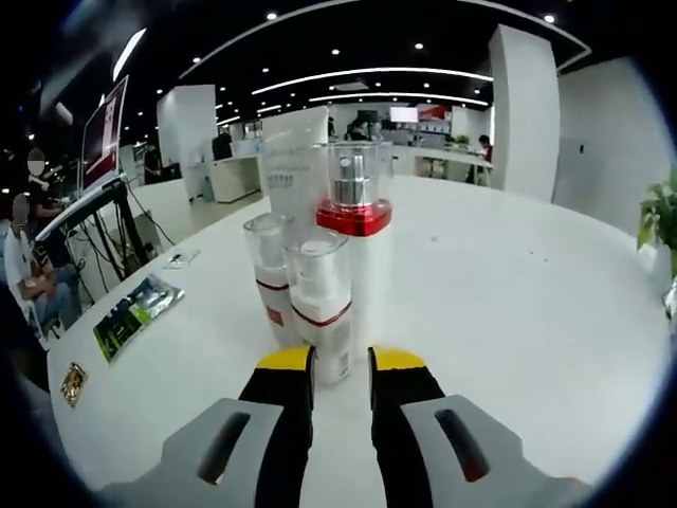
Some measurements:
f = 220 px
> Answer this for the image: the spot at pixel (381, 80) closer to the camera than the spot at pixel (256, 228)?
No
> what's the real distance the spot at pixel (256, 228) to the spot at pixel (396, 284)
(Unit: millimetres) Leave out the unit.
184
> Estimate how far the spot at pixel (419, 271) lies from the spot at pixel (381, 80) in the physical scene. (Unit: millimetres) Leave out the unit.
5911
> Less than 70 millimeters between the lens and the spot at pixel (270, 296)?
No
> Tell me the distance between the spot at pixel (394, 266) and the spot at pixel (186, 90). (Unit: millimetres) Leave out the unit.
4937
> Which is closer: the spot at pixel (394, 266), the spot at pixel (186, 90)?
spot at pixel (394, 266)
